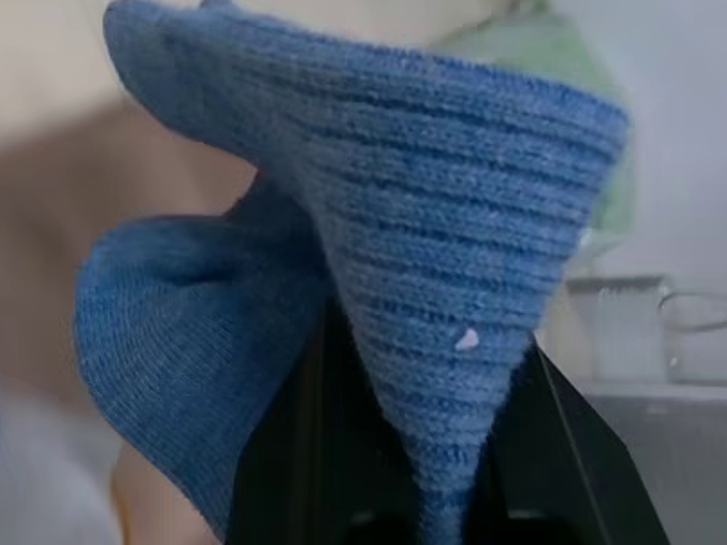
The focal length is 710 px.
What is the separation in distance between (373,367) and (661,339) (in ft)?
1.535

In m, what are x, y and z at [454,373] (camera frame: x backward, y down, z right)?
(-0.061, 0.009, 0.008)

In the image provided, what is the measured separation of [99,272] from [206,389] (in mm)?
26

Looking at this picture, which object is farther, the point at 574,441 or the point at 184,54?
the point at 184,54

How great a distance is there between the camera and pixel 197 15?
8.3 centimetres

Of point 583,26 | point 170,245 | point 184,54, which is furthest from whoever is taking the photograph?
point 583,26

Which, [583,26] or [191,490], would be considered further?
[583,26]

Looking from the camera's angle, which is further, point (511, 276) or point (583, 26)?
point (583, 26)

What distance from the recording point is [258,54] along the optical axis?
0.217 ft

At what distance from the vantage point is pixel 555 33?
46.7 cm

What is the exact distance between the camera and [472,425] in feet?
0.202

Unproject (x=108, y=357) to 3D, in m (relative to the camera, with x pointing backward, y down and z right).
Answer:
(-0.102, 0.012, -0.037)

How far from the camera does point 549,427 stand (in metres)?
0.064

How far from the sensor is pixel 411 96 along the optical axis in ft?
0.182

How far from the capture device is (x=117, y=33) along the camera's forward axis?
100 mm

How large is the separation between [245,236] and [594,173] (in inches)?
2.64

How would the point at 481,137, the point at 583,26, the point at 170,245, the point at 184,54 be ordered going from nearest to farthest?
the point at 481,137, the point at 184,54, the point at 170,245, the point at 583,26

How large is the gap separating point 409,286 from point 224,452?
0.048 meters

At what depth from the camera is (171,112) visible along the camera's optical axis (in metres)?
0.105

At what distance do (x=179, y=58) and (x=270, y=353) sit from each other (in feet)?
0.138

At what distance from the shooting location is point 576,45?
1.546 ft

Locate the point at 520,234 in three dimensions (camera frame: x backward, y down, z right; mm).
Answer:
(-59, -3, 13)

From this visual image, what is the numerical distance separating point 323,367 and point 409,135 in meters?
0.024
